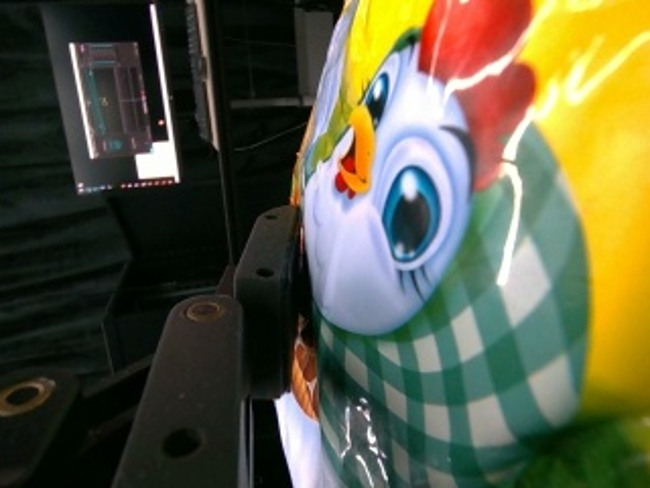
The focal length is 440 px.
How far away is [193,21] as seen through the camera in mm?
1329

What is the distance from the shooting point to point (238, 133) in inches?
68.61

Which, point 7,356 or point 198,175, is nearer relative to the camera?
point 198,175

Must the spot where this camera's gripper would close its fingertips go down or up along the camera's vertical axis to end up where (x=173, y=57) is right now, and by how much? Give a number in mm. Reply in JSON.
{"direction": "up", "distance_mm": 667}

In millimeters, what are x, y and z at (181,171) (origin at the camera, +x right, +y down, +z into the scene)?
(-522, -263, 1617)

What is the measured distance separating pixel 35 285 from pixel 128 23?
4.000ft

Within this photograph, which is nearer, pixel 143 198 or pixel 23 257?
pixel 143 198

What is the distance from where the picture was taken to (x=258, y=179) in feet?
5.94

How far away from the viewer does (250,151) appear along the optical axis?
175.1 centimetres

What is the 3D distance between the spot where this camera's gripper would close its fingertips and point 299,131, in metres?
1.76

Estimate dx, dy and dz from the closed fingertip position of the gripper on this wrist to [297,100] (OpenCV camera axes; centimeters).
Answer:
(-10.7, -50.4, 141.6)

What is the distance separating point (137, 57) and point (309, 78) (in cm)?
57.4

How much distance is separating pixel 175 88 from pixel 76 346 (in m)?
1.30

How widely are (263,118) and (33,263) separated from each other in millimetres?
1187

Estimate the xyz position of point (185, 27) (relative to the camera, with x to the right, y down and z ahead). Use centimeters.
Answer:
(-48.7, -75.9, 154.5)

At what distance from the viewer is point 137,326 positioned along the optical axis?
1.52 m

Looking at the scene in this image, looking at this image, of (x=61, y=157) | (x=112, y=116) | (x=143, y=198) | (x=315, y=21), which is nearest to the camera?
(x=315, y=21)

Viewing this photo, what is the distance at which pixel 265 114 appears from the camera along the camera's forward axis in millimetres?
1684

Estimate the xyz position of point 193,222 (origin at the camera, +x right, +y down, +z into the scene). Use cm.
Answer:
(-52.0, -8.5, 176.3)

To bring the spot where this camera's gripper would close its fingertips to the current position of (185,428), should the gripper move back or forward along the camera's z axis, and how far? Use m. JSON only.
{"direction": "back", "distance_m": 0.054}

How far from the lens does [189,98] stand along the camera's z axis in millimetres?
1588

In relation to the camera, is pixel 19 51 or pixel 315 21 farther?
pixel 19 51

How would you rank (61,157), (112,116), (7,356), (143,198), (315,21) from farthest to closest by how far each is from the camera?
(7,356) → (61,157) → (143,198) → (112,116) → (315,21)

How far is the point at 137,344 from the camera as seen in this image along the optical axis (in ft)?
5.07

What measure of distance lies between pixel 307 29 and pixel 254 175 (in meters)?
0.61

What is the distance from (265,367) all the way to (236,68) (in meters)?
1.80

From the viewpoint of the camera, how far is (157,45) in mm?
1465
